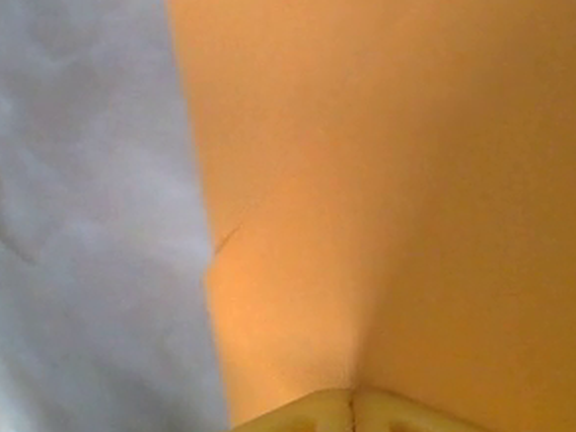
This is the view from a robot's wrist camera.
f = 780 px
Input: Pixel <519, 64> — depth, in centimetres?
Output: approximately 6.2cm
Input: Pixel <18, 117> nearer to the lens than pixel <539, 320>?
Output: no
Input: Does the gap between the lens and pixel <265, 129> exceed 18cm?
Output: no
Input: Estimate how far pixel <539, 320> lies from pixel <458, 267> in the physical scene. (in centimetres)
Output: approximately 0.9cm
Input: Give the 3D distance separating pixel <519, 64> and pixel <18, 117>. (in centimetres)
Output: approximately 10.2cm
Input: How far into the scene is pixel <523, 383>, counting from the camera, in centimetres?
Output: approximately 7.5cm
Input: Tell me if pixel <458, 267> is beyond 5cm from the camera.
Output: yes
